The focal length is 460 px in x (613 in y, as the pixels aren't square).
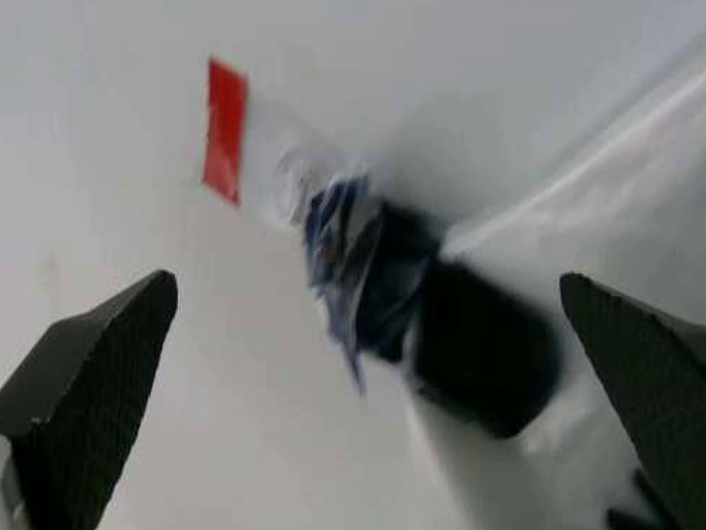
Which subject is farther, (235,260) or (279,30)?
(235,260)

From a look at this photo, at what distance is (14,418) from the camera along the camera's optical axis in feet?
0.225

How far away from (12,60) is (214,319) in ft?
0.733

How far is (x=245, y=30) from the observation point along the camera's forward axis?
0.206 metres

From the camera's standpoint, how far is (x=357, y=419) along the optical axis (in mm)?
239

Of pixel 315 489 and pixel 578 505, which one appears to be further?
pixel 315 489

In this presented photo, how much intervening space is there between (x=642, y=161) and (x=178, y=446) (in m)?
0.337

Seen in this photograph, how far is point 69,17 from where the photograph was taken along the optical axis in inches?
10.72

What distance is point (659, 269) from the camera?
5.33 inches

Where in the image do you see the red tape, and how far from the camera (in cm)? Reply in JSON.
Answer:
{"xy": [225, 128], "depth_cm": 22.9}

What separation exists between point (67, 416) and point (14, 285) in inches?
18.87

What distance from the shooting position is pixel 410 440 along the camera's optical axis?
223 mm

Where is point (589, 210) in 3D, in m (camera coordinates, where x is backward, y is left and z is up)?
(-0.144, -0.071, 0.012)

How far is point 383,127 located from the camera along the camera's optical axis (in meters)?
0.185

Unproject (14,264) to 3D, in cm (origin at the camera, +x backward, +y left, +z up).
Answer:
(-43.0, 33.4, 0.1)

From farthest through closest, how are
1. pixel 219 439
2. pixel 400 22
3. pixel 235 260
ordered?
pixel 219 439 > pixel 235 260 > pixel 400 22

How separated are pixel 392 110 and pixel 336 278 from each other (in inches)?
2.11

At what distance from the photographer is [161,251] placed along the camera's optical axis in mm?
290
